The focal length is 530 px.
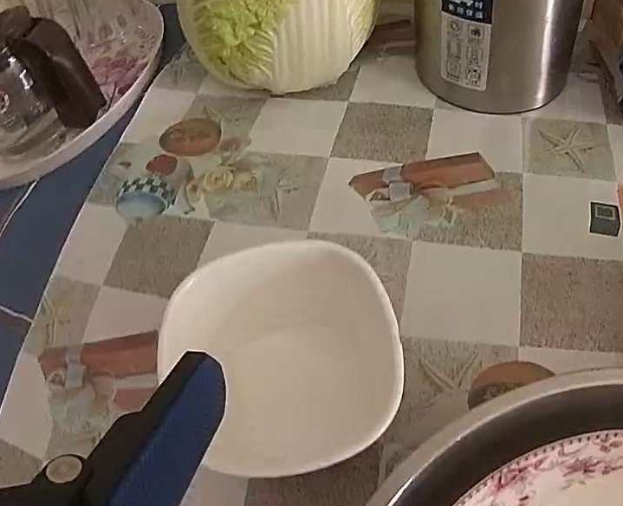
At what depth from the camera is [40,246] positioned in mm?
374

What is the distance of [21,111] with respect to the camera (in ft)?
1.290

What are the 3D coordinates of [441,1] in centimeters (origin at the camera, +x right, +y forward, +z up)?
(8.1, 31.6, 16.7)

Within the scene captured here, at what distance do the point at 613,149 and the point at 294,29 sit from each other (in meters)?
0.241

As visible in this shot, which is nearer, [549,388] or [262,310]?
[549,388]

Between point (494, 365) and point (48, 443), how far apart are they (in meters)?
0.271

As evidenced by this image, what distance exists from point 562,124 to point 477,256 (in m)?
0.138

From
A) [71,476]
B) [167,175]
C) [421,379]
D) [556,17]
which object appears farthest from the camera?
[167,175]

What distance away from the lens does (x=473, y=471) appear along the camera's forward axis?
0.632ft

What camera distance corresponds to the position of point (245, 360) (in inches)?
11.69

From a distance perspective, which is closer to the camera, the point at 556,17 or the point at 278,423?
the point at 278,423

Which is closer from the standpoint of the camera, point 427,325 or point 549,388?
point 549,388

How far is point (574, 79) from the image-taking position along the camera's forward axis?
0.378 meters

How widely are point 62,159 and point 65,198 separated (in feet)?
0.139

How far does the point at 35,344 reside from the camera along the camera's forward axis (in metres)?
0.328

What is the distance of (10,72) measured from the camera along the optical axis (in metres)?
0.375

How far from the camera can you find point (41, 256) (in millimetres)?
368

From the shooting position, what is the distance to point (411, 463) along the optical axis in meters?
0.197

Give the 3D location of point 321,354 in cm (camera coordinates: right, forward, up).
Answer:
(0.5, 29.1, -5.6)

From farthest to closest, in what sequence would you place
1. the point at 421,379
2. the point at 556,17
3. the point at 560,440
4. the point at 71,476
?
the point at 556,17, the point at 421,379, the point at 560,440, the point at 71,476

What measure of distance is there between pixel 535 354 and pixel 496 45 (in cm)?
20.4

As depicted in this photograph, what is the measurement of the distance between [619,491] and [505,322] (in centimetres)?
11.8

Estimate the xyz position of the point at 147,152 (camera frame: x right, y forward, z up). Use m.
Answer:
(-0.132, 0.403, 0.076)
